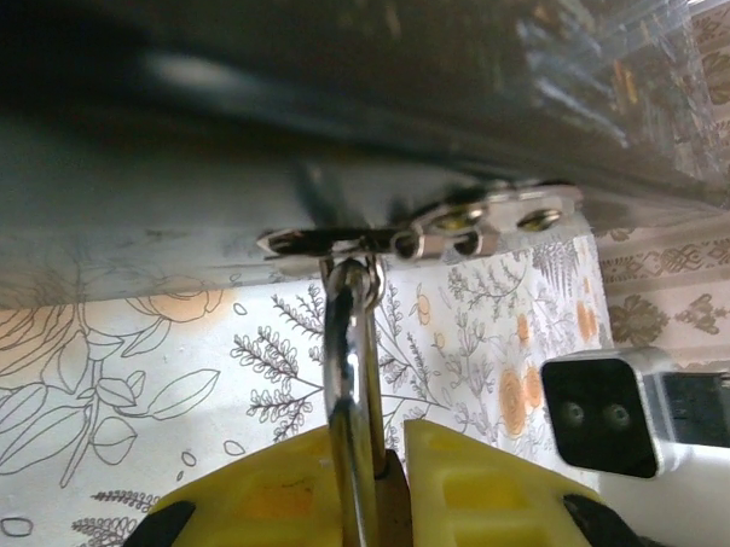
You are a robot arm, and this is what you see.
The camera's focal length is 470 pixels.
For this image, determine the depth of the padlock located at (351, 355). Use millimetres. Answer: Approximately 66 millimetres.
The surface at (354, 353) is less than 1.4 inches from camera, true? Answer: No.
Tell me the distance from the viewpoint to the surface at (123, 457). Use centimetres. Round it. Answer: Approximately 10 centimetres.
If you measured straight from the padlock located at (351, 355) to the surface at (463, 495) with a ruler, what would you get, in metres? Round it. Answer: Approximately 0.03 metres.
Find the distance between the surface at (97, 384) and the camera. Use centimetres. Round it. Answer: Approximately 10 centimetres.
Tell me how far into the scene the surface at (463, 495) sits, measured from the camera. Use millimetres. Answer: Approximately 72 millimetres.
